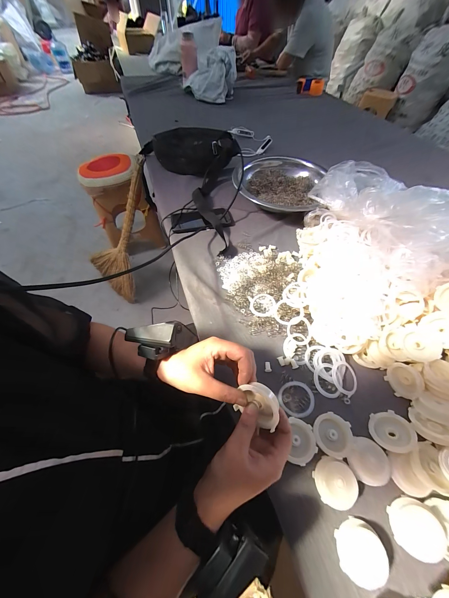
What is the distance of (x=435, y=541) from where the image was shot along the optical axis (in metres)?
0.25

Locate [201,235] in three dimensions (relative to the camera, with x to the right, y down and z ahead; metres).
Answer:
(-0.062, -0.171, 0.580)

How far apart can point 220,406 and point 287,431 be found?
12.74 inches

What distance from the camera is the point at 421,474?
0.908ft

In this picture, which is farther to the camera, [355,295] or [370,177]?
[370,177]

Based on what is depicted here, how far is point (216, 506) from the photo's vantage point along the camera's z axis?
206 mm

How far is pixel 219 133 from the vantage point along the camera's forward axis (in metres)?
0.69

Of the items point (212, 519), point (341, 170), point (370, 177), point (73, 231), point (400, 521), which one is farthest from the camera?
point (73, 231)

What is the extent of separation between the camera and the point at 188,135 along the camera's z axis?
28.63 inches

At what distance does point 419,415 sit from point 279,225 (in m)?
0.50

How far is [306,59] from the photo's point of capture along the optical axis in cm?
167.5

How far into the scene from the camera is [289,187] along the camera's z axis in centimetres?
67.1

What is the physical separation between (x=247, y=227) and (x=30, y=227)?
204.1 centimetres

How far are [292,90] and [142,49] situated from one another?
1496 mm

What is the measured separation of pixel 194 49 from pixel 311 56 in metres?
0.99

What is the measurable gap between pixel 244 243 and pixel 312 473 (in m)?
0.47

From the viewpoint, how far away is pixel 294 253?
0.55 meters

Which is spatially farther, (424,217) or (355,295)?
(424,217)

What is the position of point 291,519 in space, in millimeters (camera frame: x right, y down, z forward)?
(86, 283, 277)

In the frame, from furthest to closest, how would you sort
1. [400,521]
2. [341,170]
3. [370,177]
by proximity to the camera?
1. [370,177]
2. [341,170]
3. [400,521]

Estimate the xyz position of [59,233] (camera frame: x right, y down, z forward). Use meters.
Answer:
(-1.306, -0.523, 1.713)

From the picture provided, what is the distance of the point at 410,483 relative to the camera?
0.926 feet

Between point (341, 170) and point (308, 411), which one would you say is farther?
point (341, 170)
